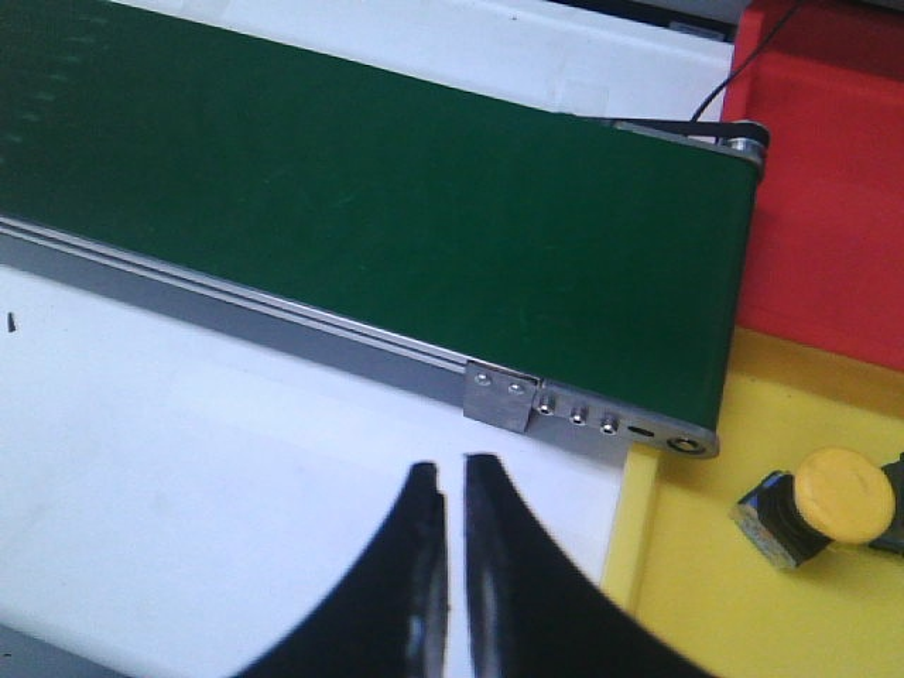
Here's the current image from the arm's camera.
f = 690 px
What translation of the gripper, in its own frame, lands the fingertips on the yellow tray near (685, 572)?
Right 11.0 centimeters; down 15.9 centimeters; forward 17.5 centimeters.
Sideways, where's the yellow button near (842, 493) compared to the fingertips?
Right 15.3 centimeters.
What is the depth gap between the gripper fingertips and the yellow button near (842, 493), along the approach direction only?
14.1 centimeters.
